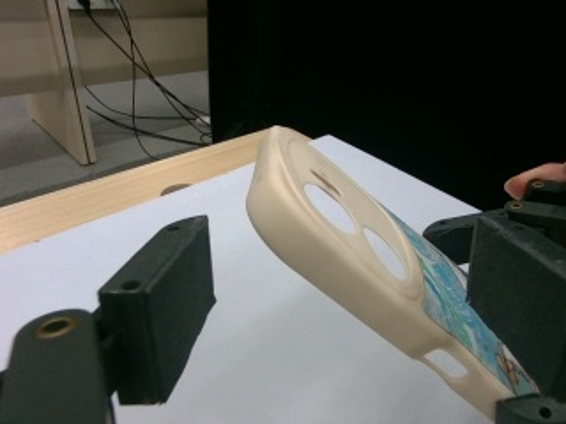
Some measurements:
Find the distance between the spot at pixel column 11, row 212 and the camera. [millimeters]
395
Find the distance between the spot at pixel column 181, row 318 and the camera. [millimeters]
83
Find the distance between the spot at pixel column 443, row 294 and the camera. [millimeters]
120
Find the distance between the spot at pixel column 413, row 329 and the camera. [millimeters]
95
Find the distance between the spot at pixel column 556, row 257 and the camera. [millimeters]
69
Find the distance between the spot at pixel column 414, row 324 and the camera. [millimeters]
95
